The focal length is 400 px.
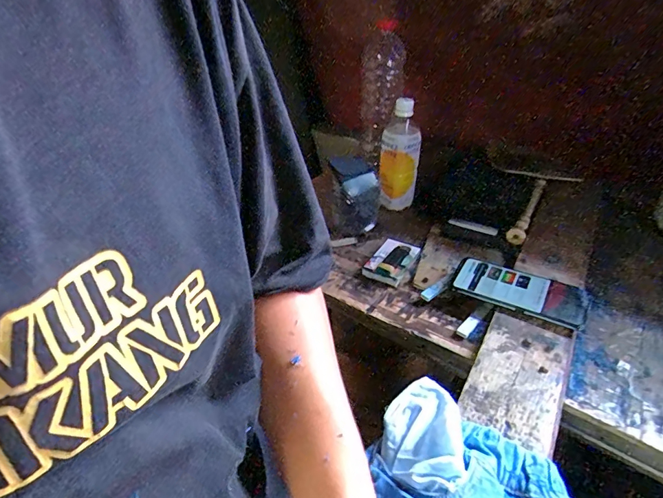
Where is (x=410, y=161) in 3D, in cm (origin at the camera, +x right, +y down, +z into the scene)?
(14.4, -15.9, 72.3)

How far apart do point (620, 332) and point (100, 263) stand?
60.1cm

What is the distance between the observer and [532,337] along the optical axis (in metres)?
0.48

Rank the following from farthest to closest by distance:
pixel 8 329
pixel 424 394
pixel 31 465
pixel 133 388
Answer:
pixel 424 394 > pixel 133 388 > pixel 31 465 > pixel 8 329

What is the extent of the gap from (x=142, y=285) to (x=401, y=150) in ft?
2.02

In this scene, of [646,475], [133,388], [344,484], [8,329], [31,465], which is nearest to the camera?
[8,329]

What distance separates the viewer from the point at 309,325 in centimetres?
31.0

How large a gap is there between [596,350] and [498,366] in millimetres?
142

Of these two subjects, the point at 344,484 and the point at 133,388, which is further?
the point at 344,484

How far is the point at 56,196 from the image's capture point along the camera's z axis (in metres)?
0.13

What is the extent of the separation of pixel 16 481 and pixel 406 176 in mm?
696

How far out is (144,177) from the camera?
0.538 ft

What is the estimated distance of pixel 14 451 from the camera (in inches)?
5.43

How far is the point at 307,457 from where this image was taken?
262mm

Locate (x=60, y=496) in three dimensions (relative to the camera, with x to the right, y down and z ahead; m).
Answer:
(-0.110, 0.100, 0.160)

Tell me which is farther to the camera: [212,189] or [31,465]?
[212,189]

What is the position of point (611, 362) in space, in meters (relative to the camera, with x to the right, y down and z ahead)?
(0.343, 0.139, 0.484)

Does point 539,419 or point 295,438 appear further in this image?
point 539,419

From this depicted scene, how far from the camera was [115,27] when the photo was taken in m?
0.15

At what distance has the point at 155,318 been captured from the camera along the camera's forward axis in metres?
0.18

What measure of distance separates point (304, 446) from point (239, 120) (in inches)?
8.31

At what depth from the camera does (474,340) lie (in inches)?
20.00

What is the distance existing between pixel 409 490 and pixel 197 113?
322 mm
